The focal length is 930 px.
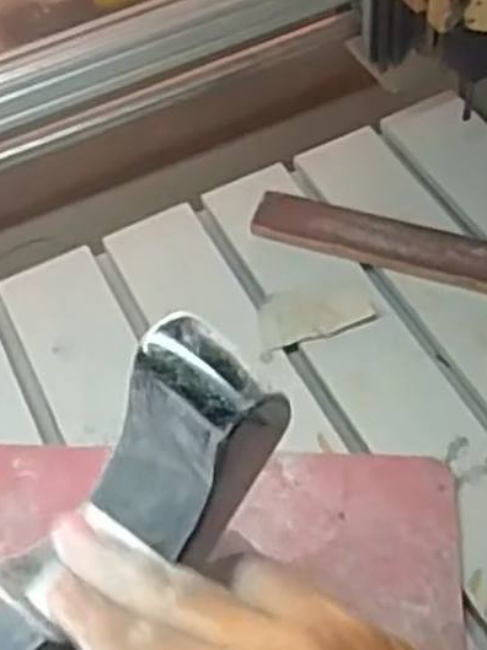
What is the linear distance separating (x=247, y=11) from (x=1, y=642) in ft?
1.94

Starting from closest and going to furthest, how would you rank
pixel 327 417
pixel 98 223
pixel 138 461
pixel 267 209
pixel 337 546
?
pixel 138 461 < pixel 337 546 < pixel 327 417 < pixel 267 209 < pixel 98 223

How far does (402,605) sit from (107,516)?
0.38 m

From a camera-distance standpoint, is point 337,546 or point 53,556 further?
point 337,546

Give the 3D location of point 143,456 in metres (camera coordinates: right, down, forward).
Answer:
(-0.033, 0.043, 0.317)

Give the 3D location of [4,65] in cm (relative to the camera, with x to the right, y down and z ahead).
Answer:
(-18.2, -19.8, 70.7)

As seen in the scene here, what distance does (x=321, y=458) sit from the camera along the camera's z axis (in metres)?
0.73

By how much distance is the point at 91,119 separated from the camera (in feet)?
2.58

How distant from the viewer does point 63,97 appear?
75.1 cm

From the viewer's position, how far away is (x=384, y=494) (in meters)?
0.70

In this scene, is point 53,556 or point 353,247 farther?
point 353,247

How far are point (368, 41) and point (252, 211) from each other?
0.19m

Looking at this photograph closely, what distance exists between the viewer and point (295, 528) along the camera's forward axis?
0.69 m

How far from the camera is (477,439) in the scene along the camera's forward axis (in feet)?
2.40

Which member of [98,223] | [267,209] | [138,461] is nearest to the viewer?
[138,461]

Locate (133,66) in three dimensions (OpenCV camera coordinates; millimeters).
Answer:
(-91, -214, 760)

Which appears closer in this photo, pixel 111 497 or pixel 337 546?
pixel 111 497

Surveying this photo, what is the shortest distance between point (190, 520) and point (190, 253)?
0.56m

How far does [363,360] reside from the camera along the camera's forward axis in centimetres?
77.5

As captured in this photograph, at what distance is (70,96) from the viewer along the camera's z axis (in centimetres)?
75.4

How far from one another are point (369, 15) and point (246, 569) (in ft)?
1.90

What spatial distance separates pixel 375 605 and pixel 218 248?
1.148 feet

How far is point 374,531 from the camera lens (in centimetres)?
68.2
